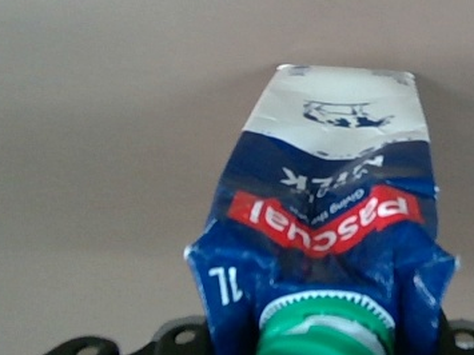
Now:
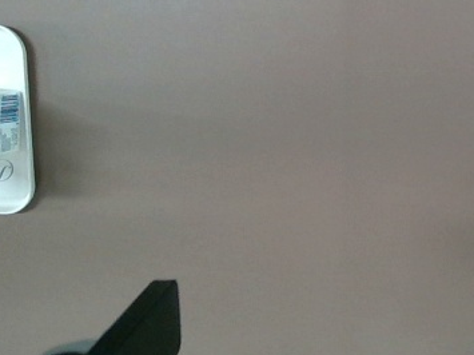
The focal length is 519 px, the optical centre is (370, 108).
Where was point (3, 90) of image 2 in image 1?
out of view
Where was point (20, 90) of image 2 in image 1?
out of view
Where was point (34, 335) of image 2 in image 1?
out of view
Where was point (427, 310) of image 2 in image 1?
out of view
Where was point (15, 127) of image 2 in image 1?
out of view
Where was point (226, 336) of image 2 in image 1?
out of view
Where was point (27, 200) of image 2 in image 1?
out of view
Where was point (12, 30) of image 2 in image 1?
out of view
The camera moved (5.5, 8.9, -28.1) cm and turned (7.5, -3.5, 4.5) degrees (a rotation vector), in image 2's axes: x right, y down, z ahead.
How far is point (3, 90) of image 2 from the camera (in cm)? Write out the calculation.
Same point in image 1: out of view, so can't triangulate
Estimated depth ≈ 58.2 cm
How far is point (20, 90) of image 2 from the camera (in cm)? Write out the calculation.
Same point in image 1: out of view, so can't triangulate
Estimated depth ≈ 58.2 cm
